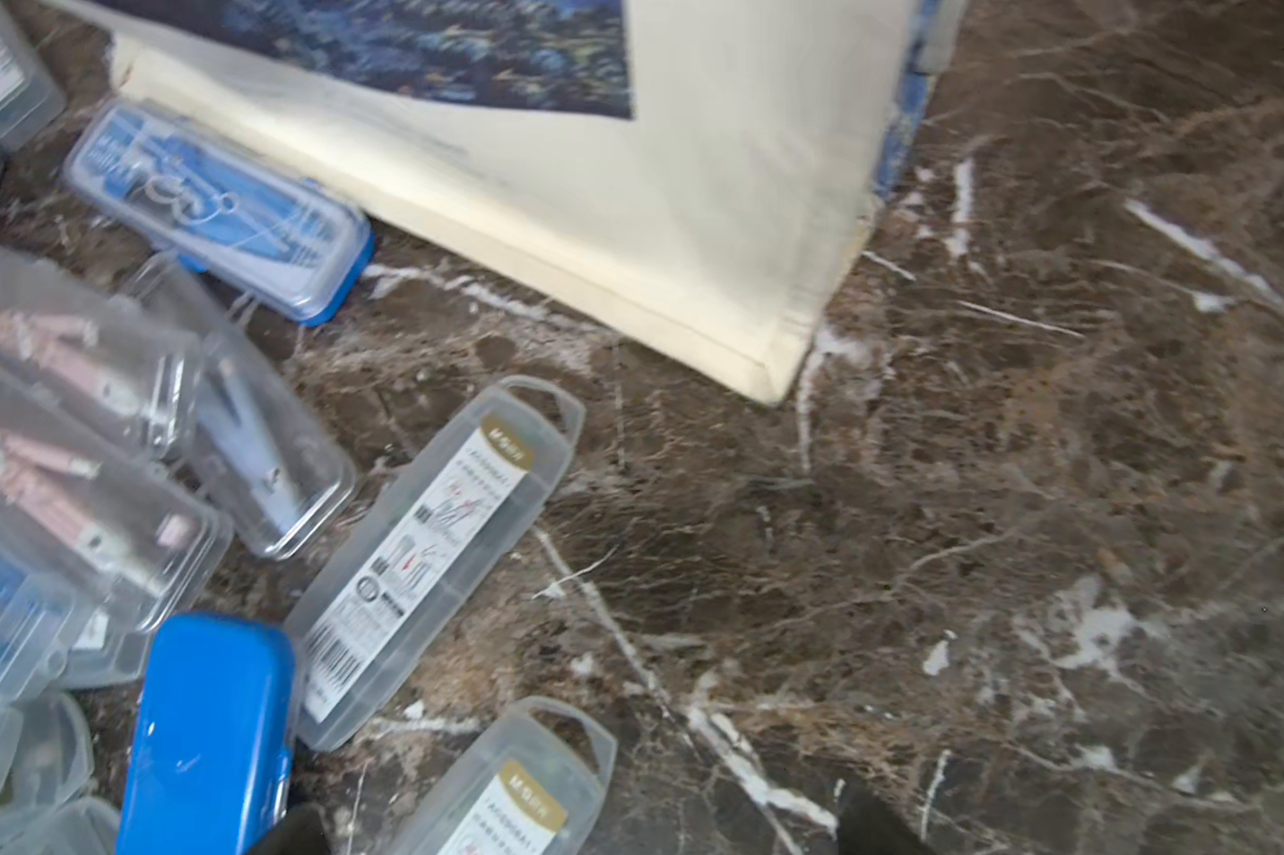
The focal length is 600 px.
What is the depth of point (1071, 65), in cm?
22.7
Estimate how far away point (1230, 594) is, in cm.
18.1
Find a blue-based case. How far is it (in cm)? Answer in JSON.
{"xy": [252, 223], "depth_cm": 25.1}
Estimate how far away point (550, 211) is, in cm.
21.2
